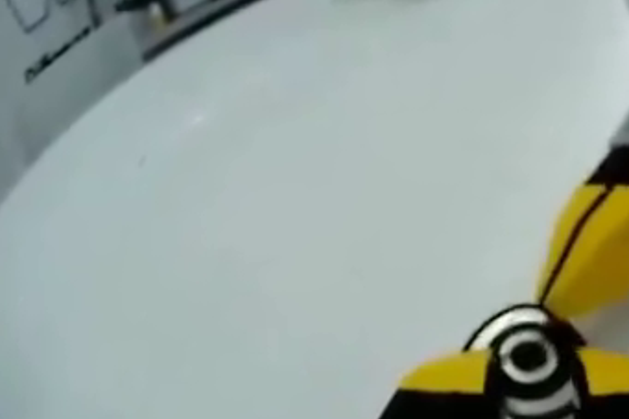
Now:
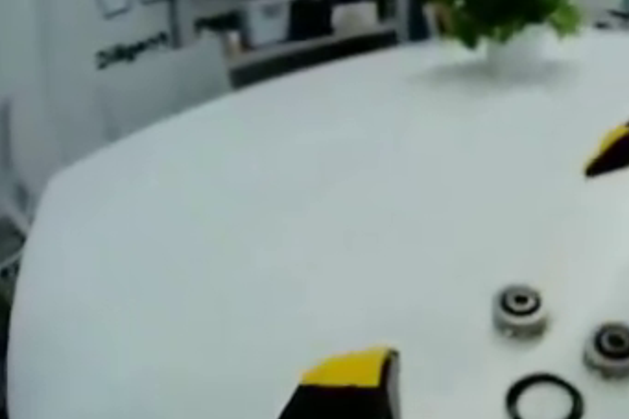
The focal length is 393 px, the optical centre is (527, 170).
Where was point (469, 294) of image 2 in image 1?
[424, 333]
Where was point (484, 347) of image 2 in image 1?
out of view
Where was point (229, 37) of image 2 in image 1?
[151, 10]
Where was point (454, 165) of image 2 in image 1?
[384, 91]
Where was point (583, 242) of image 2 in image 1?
hidden
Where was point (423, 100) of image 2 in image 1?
[347, 19]
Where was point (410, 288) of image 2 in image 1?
[320, 333]
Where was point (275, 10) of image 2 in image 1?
out of view
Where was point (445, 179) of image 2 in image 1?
[371, 115]
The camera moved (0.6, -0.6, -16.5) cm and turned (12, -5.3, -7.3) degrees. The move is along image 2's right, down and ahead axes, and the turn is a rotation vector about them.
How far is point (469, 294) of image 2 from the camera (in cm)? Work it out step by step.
Match in image 1: (424, 333)
Lens distortion: too large to triangulate
Depth by eye ≈ 30.4 cm
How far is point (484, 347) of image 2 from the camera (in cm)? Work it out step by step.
Match in image 1: out of view, so can't triangulate
Depth by eye ≈ 25.7 cm
